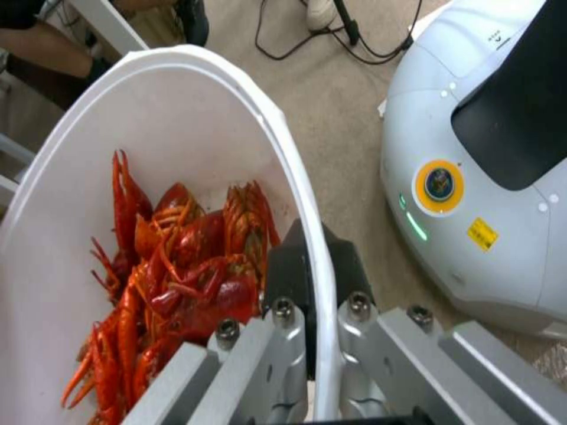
Distance between the surface at column 143, row 107 and the surface at column 124, row 372 please
A) 47 millimetres
B) 28 millimetres
C) 132 millimetres
D) 79 millimetres
Answer: C
how far the surface at column 479, row 176 from the surface at column 74, row 325
A) 138 millimetres
B) 293 millimetres
C) 622 millimetres
D) 1320 millimetres
Answer: C
Judging from the image, how far is the surface at column 188, row 106 from the surface at column 206, row 272?
A) 86 millimetres
B) 183 millimetres
Answer: A
what depth is the surface at column 206, row 272 at
A) 95 millimetres
B) 178 millimetres
Answer: B
Who is nearer to the camera, the surface at column 479, row 176 or the surface at column 143, row 107?
A) the surface at column 479, row 176
B) the surface at column 143, row 107
Answer: B
Find the distance between the surface at column 188, row 106 and the camera.
A) 419 millimetres
B) 197 millimetres
Answer: B
